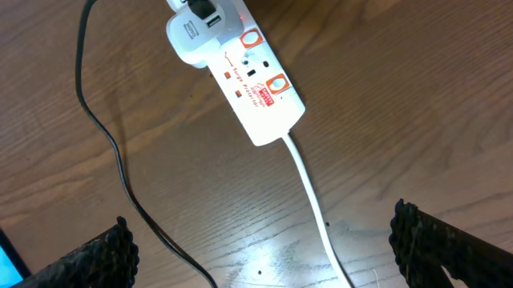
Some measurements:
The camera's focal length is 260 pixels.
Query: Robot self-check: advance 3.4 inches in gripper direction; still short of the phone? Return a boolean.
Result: True
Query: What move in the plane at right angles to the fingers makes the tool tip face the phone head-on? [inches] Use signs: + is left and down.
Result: +12.3, +8.7
